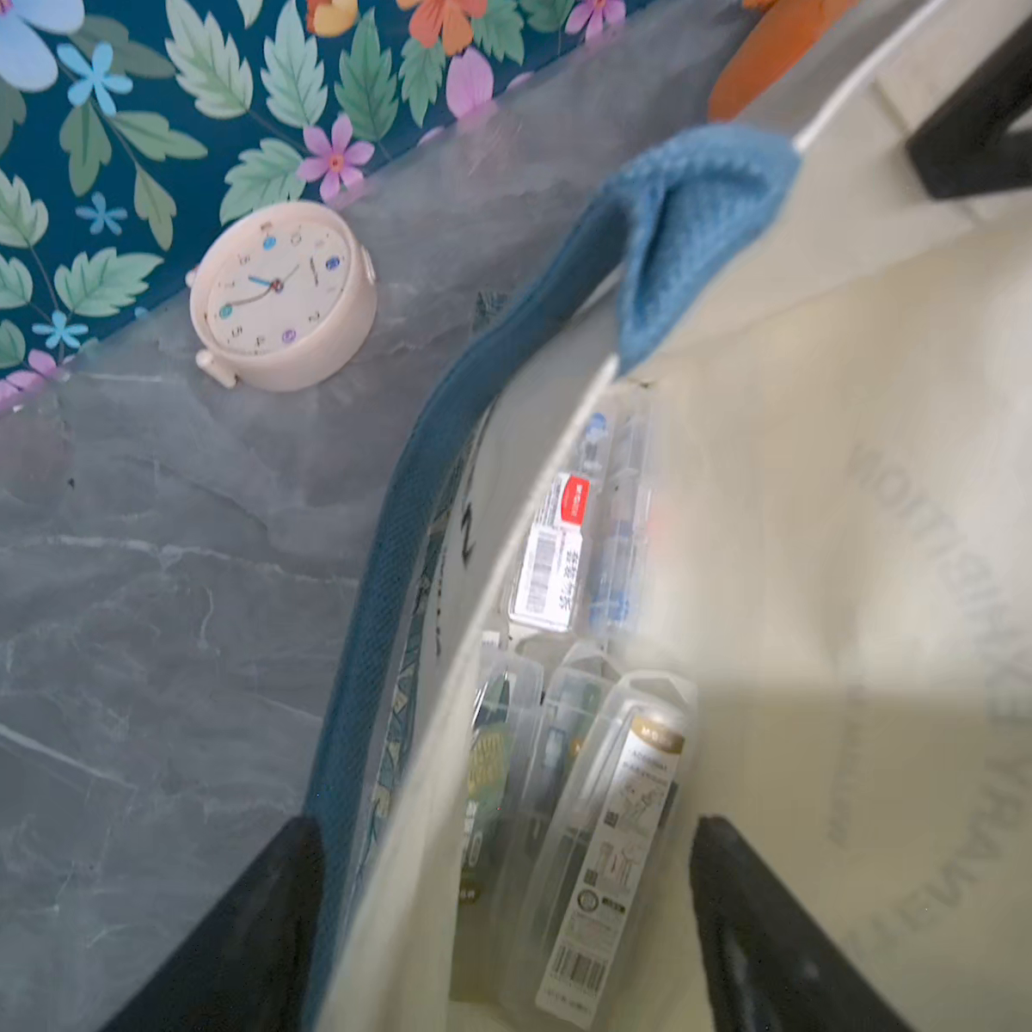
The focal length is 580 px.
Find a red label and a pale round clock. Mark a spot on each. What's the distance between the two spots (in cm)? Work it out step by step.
Red label: pixel (560, 556), depth ≈ 31.9 cm
Pale round clock: pixel (285, 295), depth ≈ 40.0 cm
Difference across the image ≈ 24.7 cm
Depth difference = 40.0 − 31.9 = 8.1 cm
Total distance = √(difference across the image² + depth difference²) = √(24.7² + 8.1²) = 26.0 cm
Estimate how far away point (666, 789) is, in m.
0.27
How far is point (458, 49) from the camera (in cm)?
44.0
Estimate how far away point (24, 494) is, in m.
0.43
